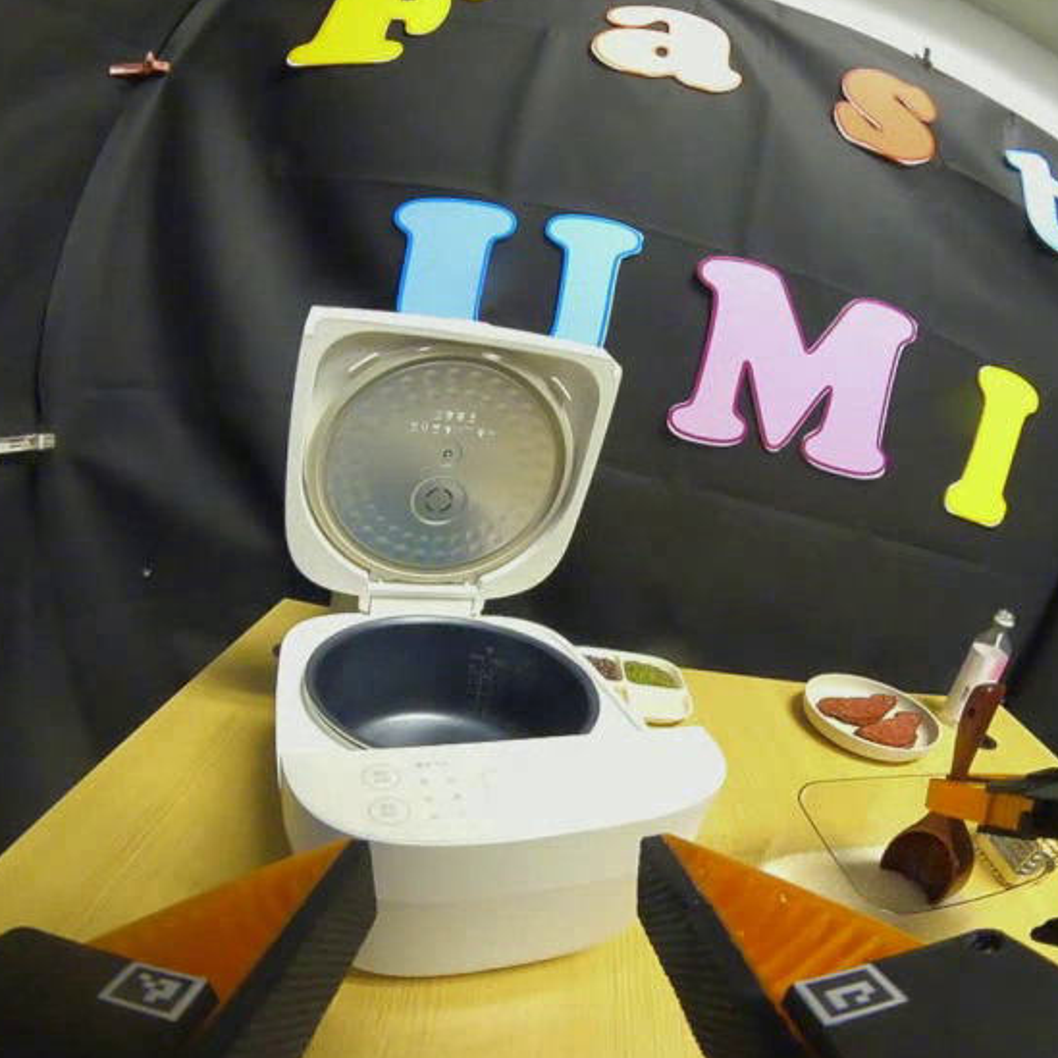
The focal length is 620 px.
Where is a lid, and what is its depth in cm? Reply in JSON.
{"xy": [449, 409], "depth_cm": 41.7}
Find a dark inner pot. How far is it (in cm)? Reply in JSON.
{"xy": [424, 679], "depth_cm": 51.3}
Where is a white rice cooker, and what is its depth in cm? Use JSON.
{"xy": [467, 756], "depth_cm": 28.1}
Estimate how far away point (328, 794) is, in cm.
24.0
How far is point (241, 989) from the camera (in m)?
0.075
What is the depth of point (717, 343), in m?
0.733
